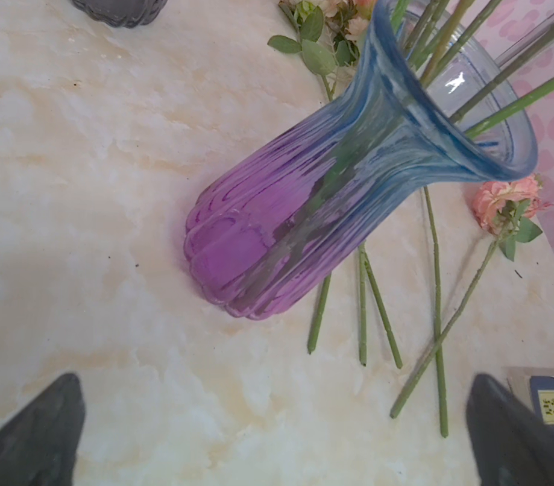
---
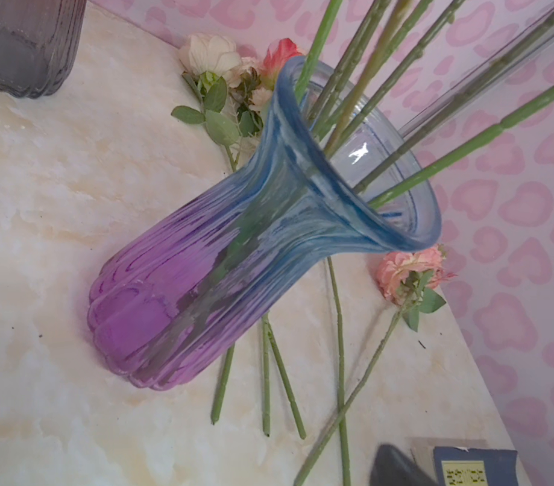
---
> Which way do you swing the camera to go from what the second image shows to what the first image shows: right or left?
Left
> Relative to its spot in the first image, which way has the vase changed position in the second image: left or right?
Left
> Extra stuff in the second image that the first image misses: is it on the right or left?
Right
